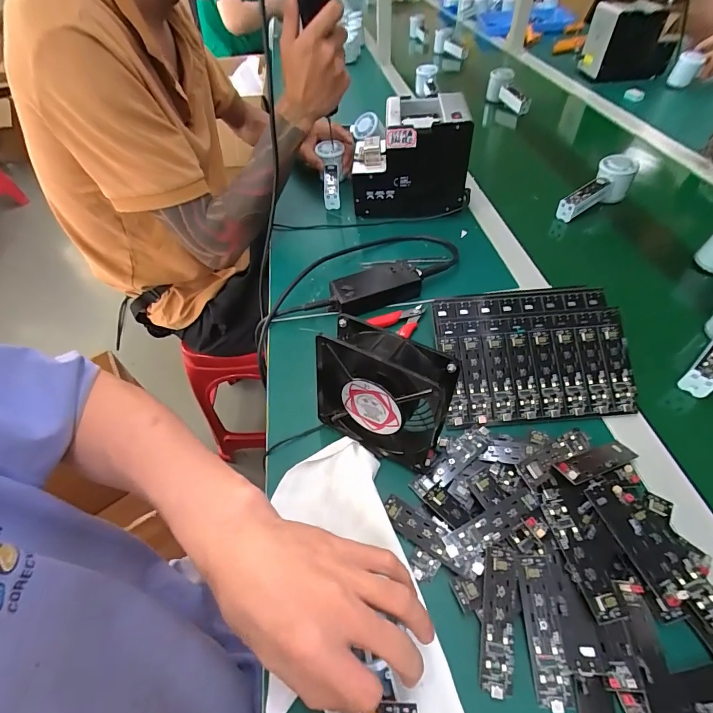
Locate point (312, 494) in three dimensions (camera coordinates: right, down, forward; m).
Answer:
(-0.040, 0.128, 0.355)

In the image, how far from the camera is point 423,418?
14.80 inches

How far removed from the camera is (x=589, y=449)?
1.182 feet

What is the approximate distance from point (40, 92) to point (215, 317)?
0.38 meters

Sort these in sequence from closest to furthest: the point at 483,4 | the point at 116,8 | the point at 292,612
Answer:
the point at 292,612
the point at 116,8
the point at 483,4

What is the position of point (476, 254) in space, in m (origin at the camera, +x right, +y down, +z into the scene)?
(0.187, -0.159, 0.598)

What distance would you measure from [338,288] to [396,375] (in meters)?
0.21

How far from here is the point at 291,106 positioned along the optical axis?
54.9 centimetres

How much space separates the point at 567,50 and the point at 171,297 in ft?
5.04

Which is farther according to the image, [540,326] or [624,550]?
[540,326]

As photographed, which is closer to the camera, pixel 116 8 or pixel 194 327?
pixel 116 8

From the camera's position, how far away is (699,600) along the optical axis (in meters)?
0.28

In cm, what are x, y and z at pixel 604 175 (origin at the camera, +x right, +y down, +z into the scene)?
(42.0, -30.6, 64.8)

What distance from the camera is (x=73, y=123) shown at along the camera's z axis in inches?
18.89

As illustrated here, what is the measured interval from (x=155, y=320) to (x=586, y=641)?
0.80m

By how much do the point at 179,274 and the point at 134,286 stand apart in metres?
0.08

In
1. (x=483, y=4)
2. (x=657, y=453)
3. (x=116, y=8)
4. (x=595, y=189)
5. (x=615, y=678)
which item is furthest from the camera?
(x=483, y=4)

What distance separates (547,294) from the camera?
1.475 feet

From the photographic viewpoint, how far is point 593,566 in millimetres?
287

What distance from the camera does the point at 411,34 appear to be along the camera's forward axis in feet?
5.08

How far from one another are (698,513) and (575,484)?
11.4 cm

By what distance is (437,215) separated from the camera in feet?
2.12
